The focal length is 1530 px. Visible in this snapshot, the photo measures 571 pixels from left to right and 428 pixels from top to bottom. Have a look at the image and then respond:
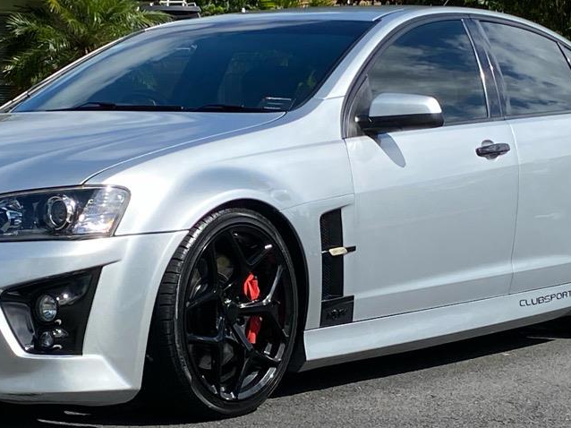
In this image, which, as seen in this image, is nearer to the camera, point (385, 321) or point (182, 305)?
point (182, 305)

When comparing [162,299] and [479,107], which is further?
[479,107]

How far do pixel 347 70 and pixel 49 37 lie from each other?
69.7 ft

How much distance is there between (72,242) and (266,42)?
1810 millimetres

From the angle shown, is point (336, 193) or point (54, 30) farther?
point (54, 30)

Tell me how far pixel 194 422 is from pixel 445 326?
1410 mm

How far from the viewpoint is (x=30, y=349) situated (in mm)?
4898

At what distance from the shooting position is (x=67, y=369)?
492 cm

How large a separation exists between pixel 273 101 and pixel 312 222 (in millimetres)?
595

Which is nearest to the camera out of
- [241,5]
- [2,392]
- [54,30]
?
[2,392]

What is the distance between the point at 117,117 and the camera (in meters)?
5.91

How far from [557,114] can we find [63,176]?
2.91 meters

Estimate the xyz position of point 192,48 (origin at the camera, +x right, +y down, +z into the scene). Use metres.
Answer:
(-0.40, -0.71, 6.57)

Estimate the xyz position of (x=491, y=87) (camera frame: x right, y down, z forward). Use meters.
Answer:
(0.90, -0.56, 6.79)

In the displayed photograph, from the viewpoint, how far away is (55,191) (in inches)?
196

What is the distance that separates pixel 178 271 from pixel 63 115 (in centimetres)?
130

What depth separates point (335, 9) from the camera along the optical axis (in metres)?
6.76

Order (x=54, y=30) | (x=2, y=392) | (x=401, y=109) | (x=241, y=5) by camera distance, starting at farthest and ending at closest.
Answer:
1. (x=241, y=5)
2. (x=54, y=30)
3. (x=401, y=109)
4. (x=2, y=392)

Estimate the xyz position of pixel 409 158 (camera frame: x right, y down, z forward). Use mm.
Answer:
(491, -218, 6116)

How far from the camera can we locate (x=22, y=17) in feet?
91.7

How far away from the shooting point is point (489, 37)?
22.9 feet

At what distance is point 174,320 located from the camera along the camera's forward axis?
509cm

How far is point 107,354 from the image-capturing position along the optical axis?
4.96 meters
